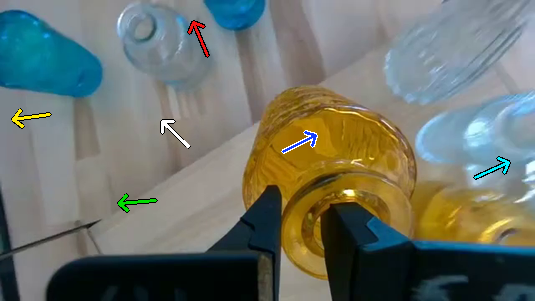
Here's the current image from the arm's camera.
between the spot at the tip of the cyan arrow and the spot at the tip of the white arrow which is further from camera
The spot at the tip of the white arrow
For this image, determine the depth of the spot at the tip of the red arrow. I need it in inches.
12.0 inches
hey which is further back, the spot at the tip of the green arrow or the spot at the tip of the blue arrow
The spot at the tip of the green arrow
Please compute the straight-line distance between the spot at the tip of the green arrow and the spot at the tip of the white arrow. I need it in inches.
4.2 inches
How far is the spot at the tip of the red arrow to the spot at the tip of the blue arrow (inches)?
10.4 inches
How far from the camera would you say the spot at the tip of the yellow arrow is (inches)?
12.8 inches
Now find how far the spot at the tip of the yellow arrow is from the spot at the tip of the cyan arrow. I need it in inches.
19.3 inches
